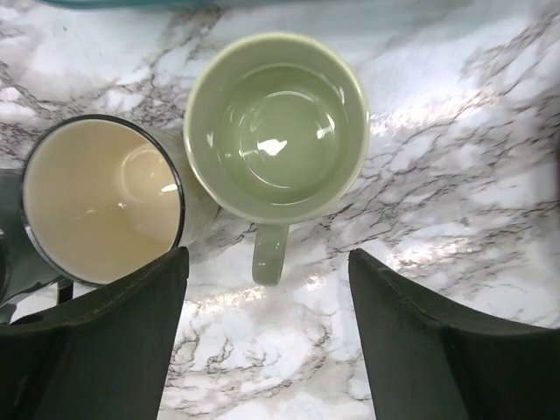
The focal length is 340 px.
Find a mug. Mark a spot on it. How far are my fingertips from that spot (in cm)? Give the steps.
Where the fingertips would meet: at (267, 257), depth: about 14.9 cm
Mug: at (276, 130), depth: about 23.7 cm
Forward = object depth - fingertip depth = 23.7 - 14.9 = 8.8 cm
Right of the fingertips: about 0.3 cm
Down from the fingertips: about -7.6 cm
Distance = sqrt(forward^2 + right^2 + down^2) = sqrt(8.8^2 + 0.3^2 + (-7.6)^2) = 11.6 cm
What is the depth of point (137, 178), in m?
0.251
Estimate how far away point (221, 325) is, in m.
0.271
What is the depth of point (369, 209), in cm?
24.8
